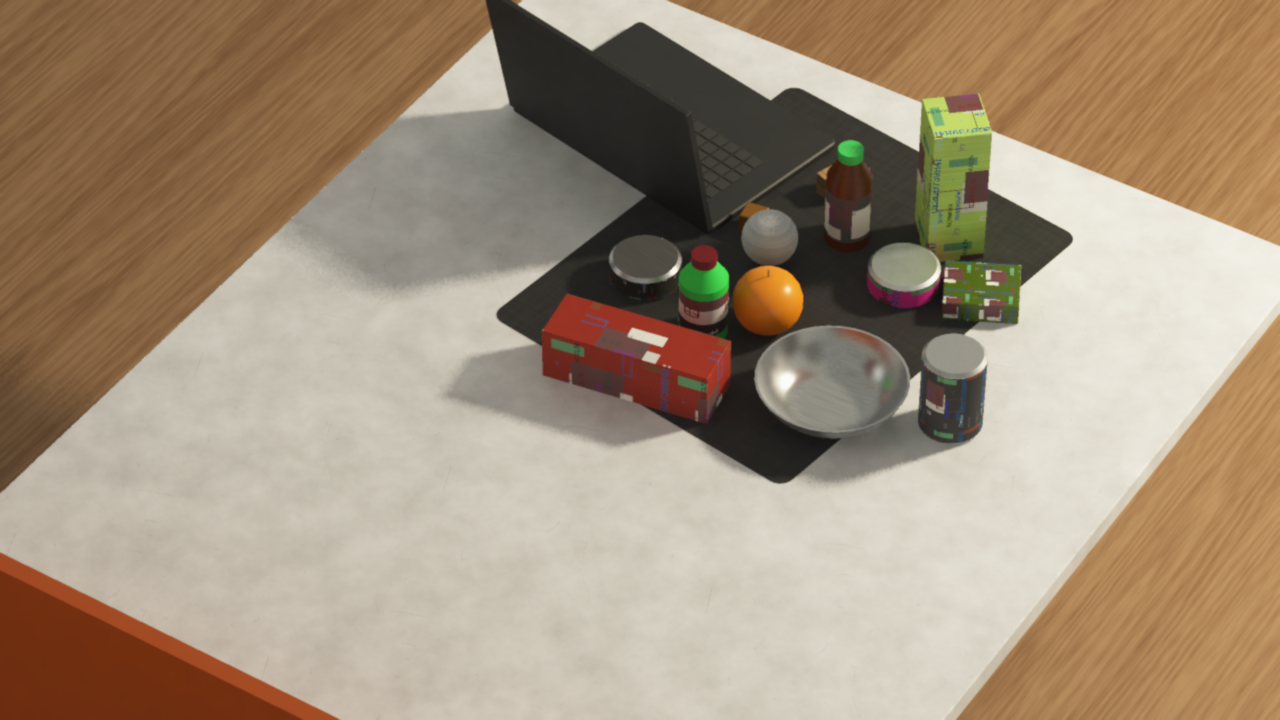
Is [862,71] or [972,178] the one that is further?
[862,71]

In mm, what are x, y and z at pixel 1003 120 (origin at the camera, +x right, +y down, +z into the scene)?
(529, -349, 6568)

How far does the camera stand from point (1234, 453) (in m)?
6.06

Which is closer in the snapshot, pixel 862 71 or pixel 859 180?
pixel 859 180

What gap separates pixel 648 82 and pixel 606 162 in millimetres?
167

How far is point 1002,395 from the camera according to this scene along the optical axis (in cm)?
518.1

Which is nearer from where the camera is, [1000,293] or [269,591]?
[269,591]

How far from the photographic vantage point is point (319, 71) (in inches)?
261.64

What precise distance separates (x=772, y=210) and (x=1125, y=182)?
1271 millimetres

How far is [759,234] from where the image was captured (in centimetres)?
529.8

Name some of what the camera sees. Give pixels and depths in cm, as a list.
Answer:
- laptop (649,125): 530.0 cm

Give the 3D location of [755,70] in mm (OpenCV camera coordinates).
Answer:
(144, -360, 5609)

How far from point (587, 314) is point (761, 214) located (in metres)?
0.27

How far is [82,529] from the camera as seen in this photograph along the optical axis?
5.02 metres

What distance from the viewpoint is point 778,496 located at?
16.600ft

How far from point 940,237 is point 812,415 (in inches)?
12.26

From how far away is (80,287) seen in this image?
20.663ft

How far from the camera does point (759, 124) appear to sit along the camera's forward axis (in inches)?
217.06
